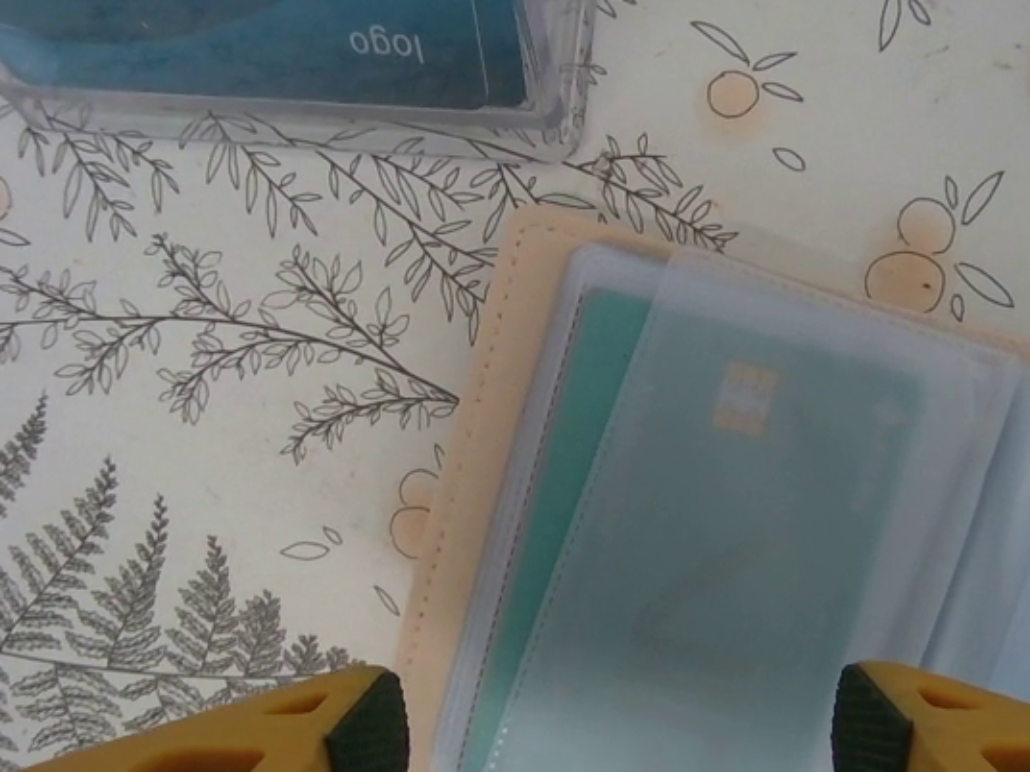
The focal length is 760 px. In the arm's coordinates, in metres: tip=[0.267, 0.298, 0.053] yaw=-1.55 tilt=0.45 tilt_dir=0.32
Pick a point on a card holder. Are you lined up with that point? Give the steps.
Card holder: pixel (481, 448)
Where the gripper would land: (647, 629)
Error right in the image ≈ -0.028 m
Error up in the image ≈ 0.030 m
Image right, in the arm's axes = (cos(yaw), sin(yaw)) = (cos(-1.55), sin(-1.55)) = (0.021, -1.000)
Image up, in the arm's axes = (-sin(yaw), cos(yaw)) = (1.000, 0.021)
Move = error right · image right + error up · image up = -0.028 · (0.021, -1.000) + 0.030 · (1.000, 0.021) = (0.029, 0.029) m
Target = tip + move = (0.267, 0.298) + (0.029, 0.029) = (0.296, 0.327) m
Length of the move = √(0.029² + 0.029²) = 0.041 m
Lined up (within 0.02 m)? 0.041 ≥ 0.02, so no
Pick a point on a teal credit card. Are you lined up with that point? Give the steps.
Teal credit card: pixel (740, 544)
Where the gripper would land: (647, 629)
Error right in the image ≈ 0.015 m
Error up in the image ≈ 0.014 m
Image right, in the arm's axes = (cos(yaw), sin(yaw)) = (cos(-1.55), sin(-1.55)) = (0.021, -1.000)
Image up, in the arm's axes = (-sin(yaw), cos(yaw)) = (1.000, 0.021)
Move = error right · image right + error up · image up = 0.015 · (0.021, -1.000) + 0.014 · (1.000, 0.021) = (0.014, -0.015) m
Target = tip + move = (0.267, 0.298) + (0.014, -0.015) = (0.281, 0.283) m
Length of the move = √(0.014² + (-0.015)²) = 0.021 m
Lined up (within 0.02 m)? 0.021 ≥ 0.02, so no
